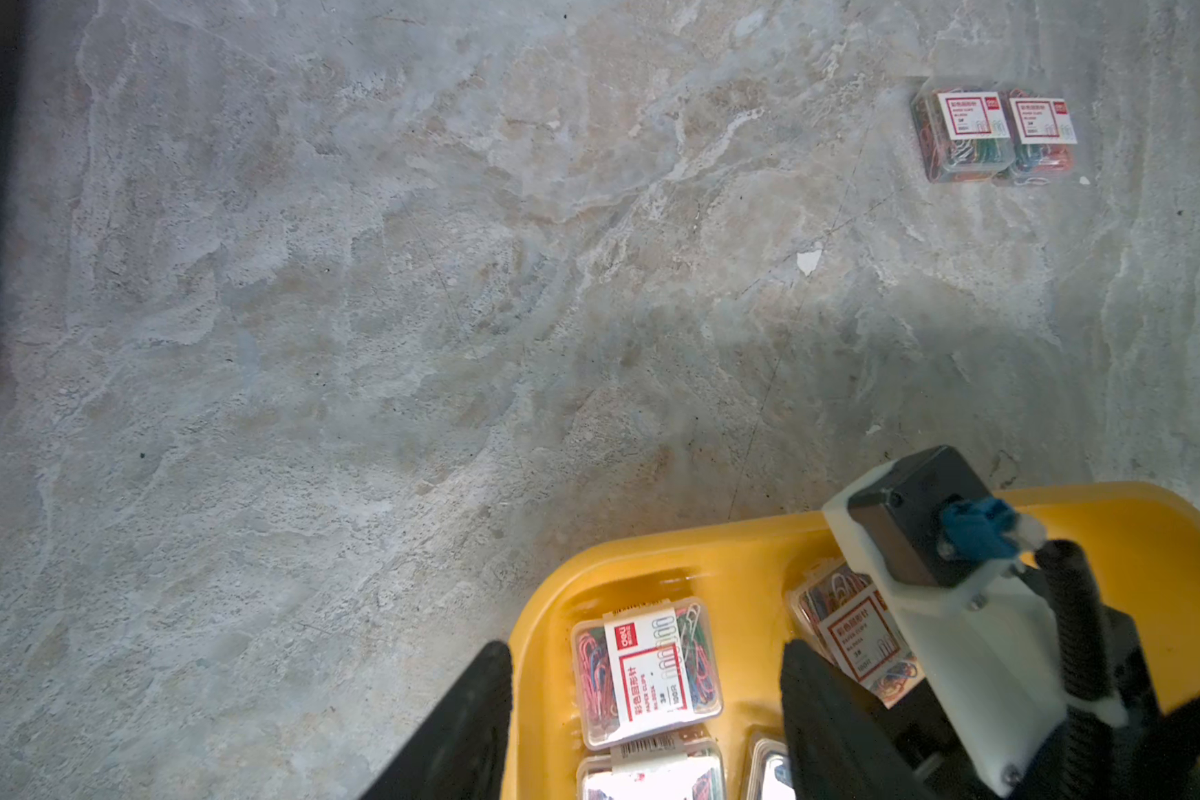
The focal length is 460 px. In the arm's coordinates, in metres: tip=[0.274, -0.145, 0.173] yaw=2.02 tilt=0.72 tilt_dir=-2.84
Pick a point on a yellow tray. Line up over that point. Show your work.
Yellow tray: at (1159, 557)
Going straight down, the gripper lands at: (607, 571)
Offset right in the picture ≈ 0.288 m
Offset up in the picture ≈ 0.006 m
Picture right, in the arm's axes = (cos(yaw), sin(yaw)) = (cos(2.02), sin(2.02)) = (-0.434, 0.901)
Picture up, in the arm's axes = (-sin(yaw), cos(yaw)) = (-0.901, -0.434)
Move = offset right · picture right + offset up · picture up = 0.288 · (-0.434, 0.901) + 0.006 · (-0.901, -0.434) = (-0.130, 0.257) m
New position = tip + move = (0.274, -0.145) + (-0.130, 0.257) = (0.144, 0.112) m
Distance to move = √((-0.130)² + 0.257²) = 0.288 m
Lined up before moving (within 0.02 m)? 0.288 ≥ 0.02, so no
